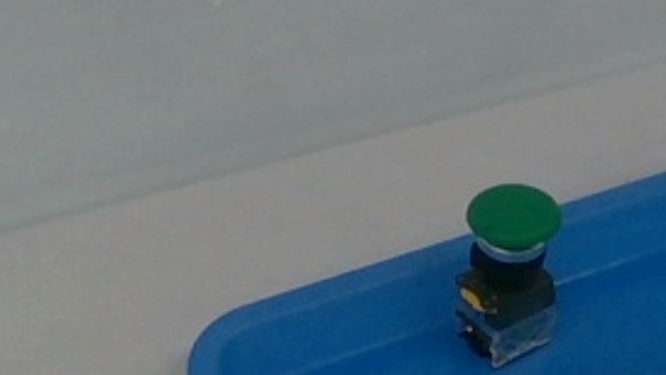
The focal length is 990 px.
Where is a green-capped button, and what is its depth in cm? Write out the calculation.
Position in the image: (510, 219)
Endpoints: (468, 218), (559, 218)
Size in the image = 559 − 468 = 91 px
True size ≈ 3.6 cm
Depth = focal length × true size / size in the image = 990 × 3.6 / 91 = 39.2 cm
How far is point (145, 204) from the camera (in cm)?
55.2
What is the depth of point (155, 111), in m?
0.56
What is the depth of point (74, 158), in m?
0.56
